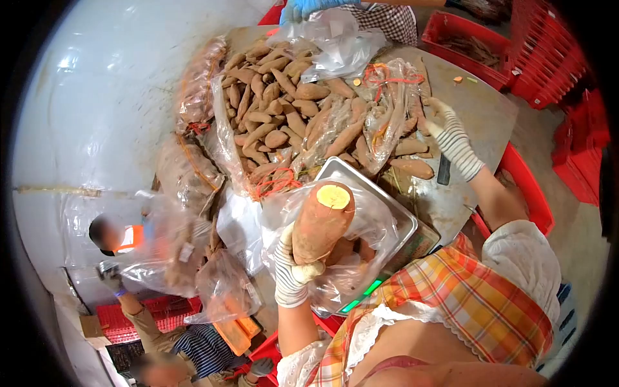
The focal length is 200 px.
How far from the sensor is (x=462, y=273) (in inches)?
6.86

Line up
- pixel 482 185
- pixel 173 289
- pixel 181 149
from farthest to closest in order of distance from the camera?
pixel 181 149 > pixel 173 289 > pixel 482 185

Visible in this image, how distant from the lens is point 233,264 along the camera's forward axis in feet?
2.445

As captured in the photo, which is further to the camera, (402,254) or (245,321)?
(245,321)

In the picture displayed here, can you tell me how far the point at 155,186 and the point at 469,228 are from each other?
236.9cm

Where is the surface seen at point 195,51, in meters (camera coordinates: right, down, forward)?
(-0.747, -0.892, 0.833)

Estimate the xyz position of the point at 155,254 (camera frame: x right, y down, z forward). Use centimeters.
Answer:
(-123.7, 48.0, 111.3)

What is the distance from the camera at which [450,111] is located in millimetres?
285

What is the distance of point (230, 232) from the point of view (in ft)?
2.604

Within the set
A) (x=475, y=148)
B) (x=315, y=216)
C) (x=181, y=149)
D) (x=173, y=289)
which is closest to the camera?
(x=315, y=216)

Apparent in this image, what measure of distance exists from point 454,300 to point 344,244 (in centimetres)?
26.1

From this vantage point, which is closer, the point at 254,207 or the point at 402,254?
the point at 402,254

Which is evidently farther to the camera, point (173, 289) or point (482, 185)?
point (173, 289)

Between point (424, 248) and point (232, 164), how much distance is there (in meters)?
0.663

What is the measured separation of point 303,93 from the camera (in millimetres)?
571

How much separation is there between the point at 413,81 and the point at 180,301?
310.5 cm

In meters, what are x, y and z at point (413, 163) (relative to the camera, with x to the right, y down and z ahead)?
(0.238, -0.071, 0.432)

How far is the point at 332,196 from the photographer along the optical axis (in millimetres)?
191

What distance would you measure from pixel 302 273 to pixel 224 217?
66.5cm

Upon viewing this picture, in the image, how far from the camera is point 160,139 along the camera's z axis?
1.156 meters

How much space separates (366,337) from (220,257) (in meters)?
0.770

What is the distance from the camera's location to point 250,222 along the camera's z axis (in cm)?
75.3

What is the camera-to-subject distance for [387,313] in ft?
0.676
